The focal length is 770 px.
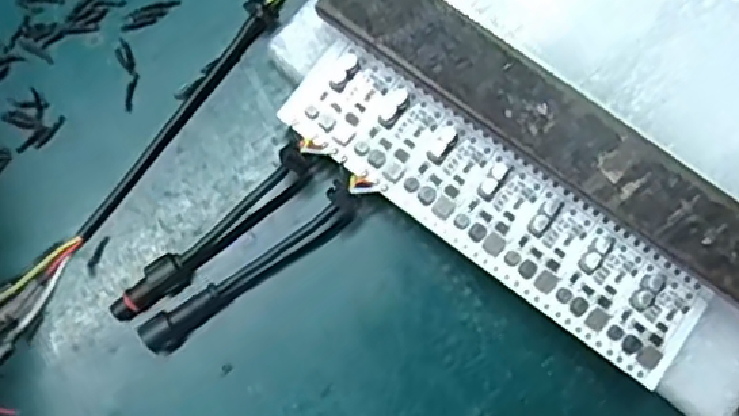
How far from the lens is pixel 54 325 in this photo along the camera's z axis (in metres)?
0.293

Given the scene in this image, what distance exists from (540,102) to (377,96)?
0.201 ft

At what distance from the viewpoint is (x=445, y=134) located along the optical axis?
29.6 centimetres

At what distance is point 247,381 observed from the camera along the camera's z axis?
29.7 centimetres

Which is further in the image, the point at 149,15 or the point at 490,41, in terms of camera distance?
the point at 149,15

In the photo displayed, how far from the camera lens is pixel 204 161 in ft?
1.014

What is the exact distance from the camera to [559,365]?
304mm

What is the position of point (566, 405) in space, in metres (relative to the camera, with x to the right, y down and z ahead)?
(0.077, 0.077, 0.301)

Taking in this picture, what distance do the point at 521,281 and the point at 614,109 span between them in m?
0.080

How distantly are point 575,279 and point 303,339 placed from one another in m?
0.107

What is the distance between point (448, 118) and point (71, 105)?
0.150 meters

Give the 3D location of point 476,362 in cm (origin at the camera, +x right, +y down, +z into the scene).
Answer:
(4.2, 6.1, 30.3)

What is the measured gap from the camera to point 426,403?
300mm

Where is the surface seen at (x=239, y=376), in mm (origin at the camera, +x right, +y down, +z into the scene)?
(-50, 65, 297)

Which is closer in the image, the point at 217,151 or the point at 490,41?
the point at 490,41

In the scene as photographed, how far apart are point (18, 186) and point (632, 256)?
9.43 inches

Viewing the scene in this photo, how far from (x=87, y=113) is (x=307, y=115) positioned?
0.090 metres

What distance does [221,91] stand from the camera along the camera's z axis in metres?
0.313

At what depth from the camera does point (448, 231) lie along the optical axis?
0.292 meters

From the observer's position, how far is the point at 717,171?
0.991 feet
